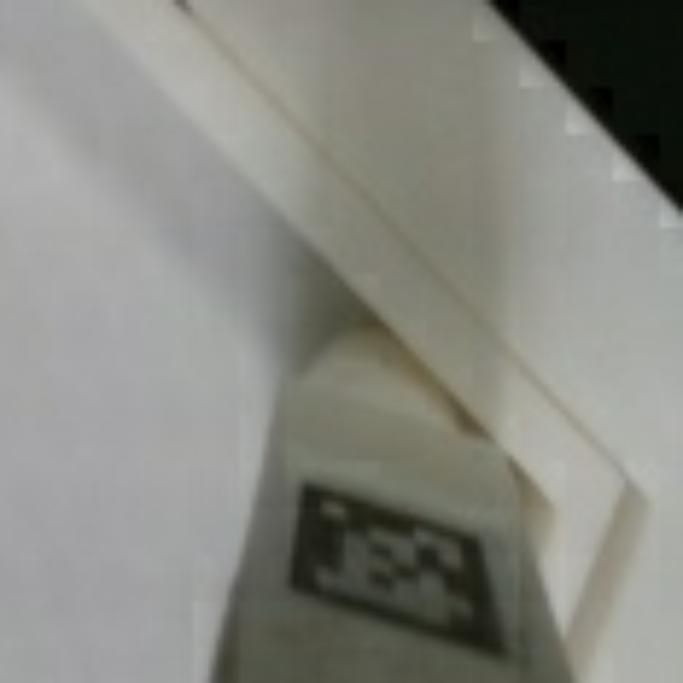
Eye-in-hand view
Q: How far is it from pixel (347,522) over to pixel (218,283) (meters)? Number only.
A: 0.072
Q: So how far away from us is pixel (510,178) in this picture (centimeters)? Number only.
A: 12.5
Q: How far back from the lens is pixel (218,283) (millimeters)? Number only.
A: 154
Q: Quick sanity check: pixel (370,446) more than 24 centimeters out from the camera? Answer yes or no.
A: No.
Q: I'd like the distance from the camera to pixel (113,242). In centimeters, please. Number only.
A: 15.4
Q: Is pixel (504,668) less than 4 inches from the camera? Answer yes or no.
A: Yes.
